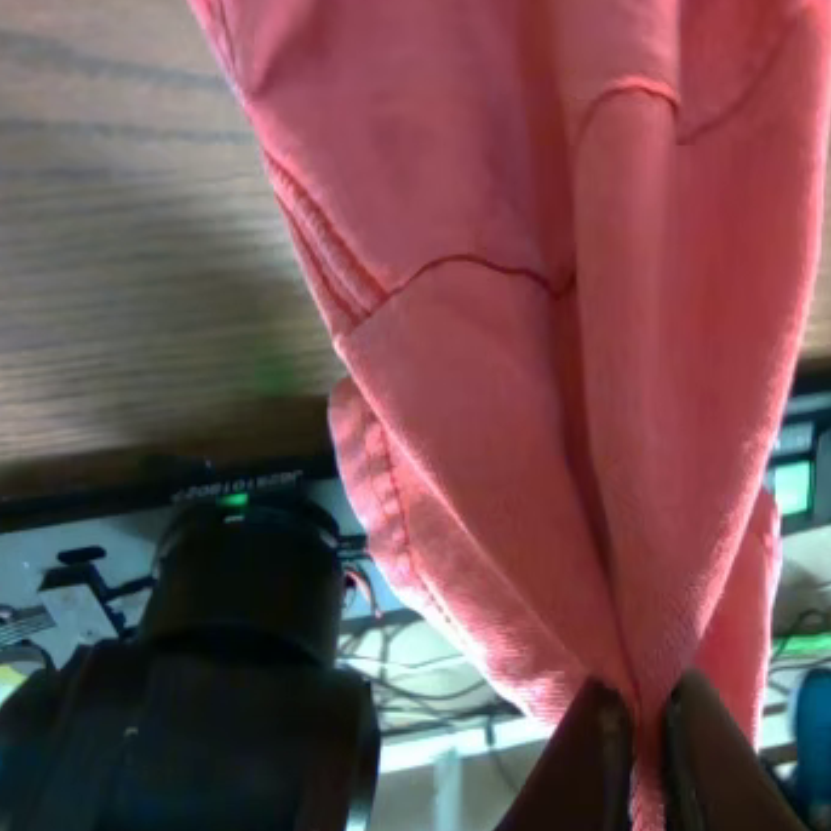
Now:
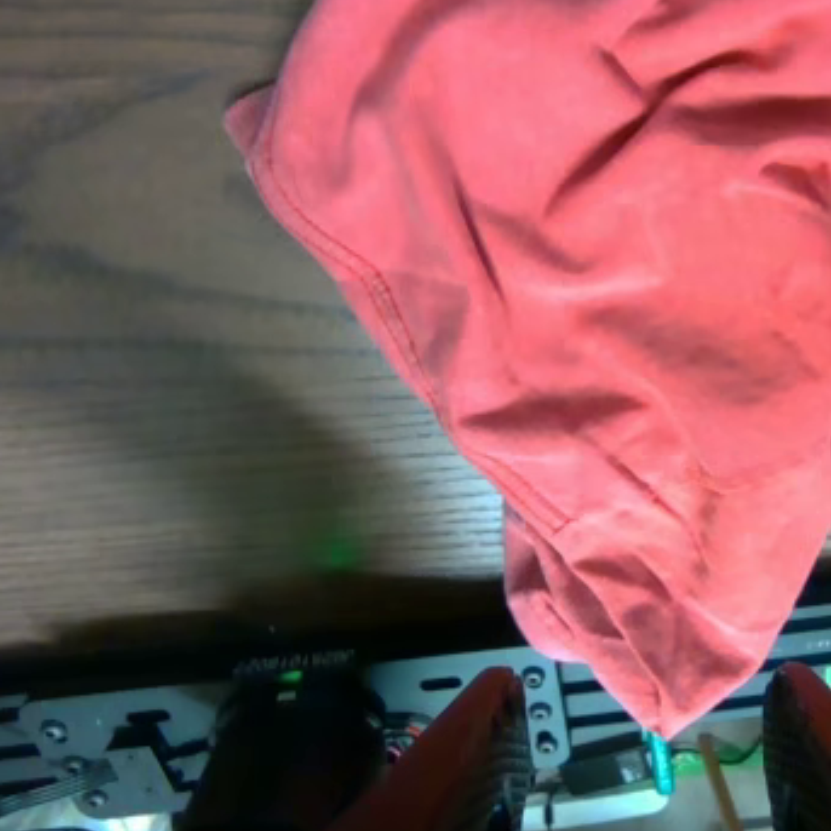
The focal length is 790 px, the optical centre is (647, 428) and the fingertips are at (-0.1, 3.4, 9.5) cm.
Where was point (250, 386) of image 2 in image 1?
[164, 179]
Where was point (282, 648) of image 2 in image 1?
[223, 473]
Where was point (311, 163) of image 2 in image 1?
out of view
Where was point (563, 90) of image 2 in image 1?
out of view
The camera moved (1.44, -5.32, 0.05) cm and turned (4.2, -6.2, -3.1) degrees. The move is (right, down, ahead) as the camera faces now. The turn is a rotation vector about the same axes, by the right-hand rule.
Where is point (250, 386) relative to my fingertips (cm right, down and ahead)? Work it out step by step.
In image 1: (164, 179)
Lens distortion: small
Without the rotation = (164, 179) rotated by (-4.2, 6.2, 3.1) degrees = (294, 232)
Shift in y = 232 - 386 = -154 px
Pixels from centre = 232 - 428 = -196 px
Depth = (focal length * move down - pixels from centre * move ahead) / shift = (790 * (-5.32) - (-196) * 0.05) / (-154) = (-4202.8 - (-9.8)) / (-154) = -4193 / (-154) = 27.2 cm
Right of the camera = (x - centre x) * depth / focal length = (250 - 647) * 27.2 / 790 = -13.7 cm
Down from the camera = (y - centre y) * depth / focal length = (386 - 428) * 27.2 / 790 = -1.4 cm
Offset = (right, down, depth) - fingertips = (-13.7, -1.4, 27.2) - (-0.1, 3.4, 9.5) = (-13.6, -4.8, 17.7) cm
Is that point where the fingertips would close? no
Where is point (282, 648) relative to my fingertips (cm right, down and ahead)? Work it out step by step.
In image 1: (223, 473)
Lens distortion: small
Without the rotation = (223, 473) rotated by (-4.2, 6.2, 3.1) degrees = (322, 508)
Shift in y = 508 - 648 = -140 px
Pixels from centre = 508 - 428 = 80 px
Depth = (focal length * move down - pixels from centre * move ahead) / shift = (790 * (-5.32) - 80 * 0.05) / (-140) = (-4202.8 - 4) / (-140) = -4206.8 / (-140) = 30.0 cm
Right of the camera = (x - centre x) * depth / focal length = (282 - 647) * 30.0 / 790 = -13.9 cm
Down from the camera = (y - centre y) * depth / focal length = (648 - 428) * 30.0 / 790 = 8.4 cm
Offset = (right, down, depth) - fingertips = (-13.9, 8.4, 30.0) - (-0.1, 3.4, 9.5) = (-13.8, 5.0, 20.5) cm
Is that point where the fingertips would close? no
